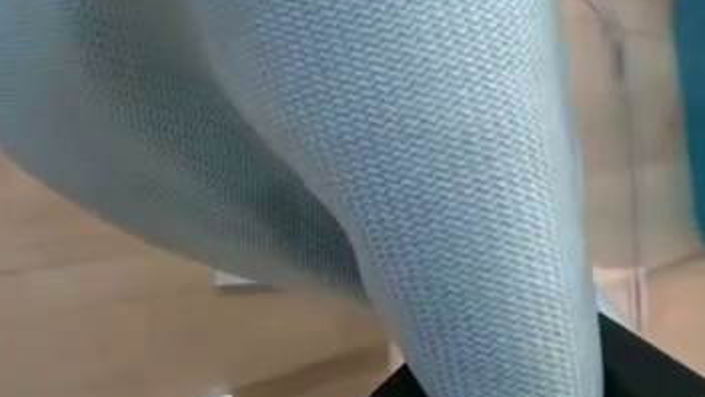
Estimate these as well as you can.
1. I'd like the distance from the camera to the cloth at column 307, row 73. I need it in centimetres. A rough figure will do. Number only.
7
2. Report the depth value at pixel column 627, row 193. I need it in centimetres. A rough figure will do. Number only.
21
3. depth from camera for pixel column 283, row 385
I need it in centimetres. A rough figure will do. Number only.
17
